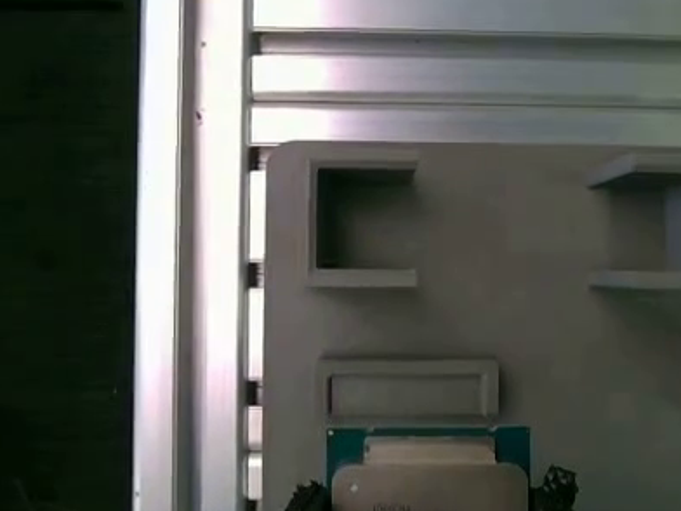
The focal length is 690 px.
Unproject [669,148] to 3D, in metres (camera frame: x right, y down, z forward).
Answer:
(0.111, -0.036, 0.225)

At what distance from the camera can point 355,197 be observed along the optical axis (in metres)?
0.232

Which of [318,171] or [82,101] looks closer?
[318,171]

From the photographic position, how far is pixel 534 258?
22.8 centimetres

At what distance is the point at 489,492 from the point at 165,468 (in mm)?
130

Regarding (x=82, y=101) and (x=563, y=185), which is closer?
(x=563, y=185)

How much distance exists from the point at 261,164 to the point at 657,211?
0.137 meters

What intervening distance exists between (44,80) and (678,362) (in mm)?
1086

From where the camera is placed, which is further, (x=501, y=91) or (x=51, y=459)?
(x=51, y=459)

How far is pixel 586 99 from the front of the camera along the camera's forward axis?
0.772 feet

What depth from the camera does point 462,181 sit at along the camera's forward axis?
0.753 feet

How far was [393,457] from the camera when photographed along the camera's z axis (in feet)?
0.505

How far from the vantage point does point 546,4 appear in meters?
0.235

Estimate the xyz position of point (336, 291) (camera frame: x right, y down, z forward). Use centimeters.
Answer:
(-0.1, 1.2, 23.1)

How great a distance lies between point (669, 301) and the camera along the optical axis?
0.742 feet

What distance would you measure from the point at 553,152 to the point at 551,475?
11.6 centimetres

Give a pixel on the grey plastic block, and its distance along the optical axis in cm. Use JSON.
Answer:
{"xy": [596, 383], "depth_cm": 22.7}

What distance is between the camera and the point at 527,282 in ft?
0.748
